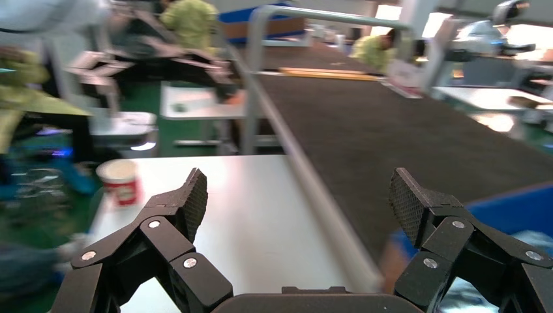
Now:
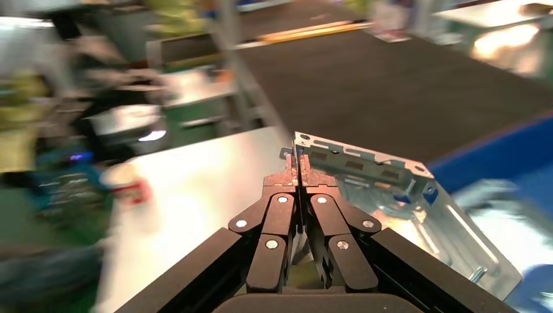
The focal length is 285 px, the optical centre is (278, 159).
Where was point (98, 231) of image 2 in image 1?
[61, 235]
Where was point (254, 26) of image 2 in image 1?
[275, 59]
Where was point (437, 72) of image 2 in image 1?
[453, 130]
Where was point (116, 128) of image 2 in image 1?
[110, 131]
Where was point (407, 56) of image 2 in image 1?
[423, 111]
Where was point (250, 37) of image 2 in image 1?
[271, 67]
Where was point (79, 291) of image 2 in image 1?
[19, 301]
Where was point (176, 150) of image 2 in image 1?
[178, 158]
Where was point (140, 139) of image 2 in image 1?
[131, 147]
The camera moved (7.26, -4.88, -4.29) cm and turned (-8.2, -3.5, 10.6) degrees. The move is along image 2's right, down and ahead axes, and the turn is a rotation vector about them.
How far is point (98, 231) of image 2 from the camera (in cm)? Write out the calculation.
Match in image 1: (61, 235)
Lens distortion: small
Corrected for the turn = (61, 235) rotated by (8.2, 3.5, -10.6) degrees = (107, 224)
Parallax in x = 107 - 98 = 9 px, too small to triangulate
Depth by eye ≈ 172.8 cm
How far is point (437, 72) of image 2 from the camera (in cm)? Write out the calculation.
Match in image 1: (453, 130)
Lens distortion: small
Corrected for the turn = (453, 130) rotated by (8.2, 3.5, -10.6) degrees = (472, 50)
Parallax in x = 472 - 437 = 35 px
Pixels from centre = 472 - 278 = 194 px
Depth = (focal length × move right - pixels from centre × move ahead) / parallax = (285 × 7.26 - 194 × (-4.29)) / 35 = (2069.1 - (-832.26)) / 35 = 2901.36 / 35 = 82.9 cm
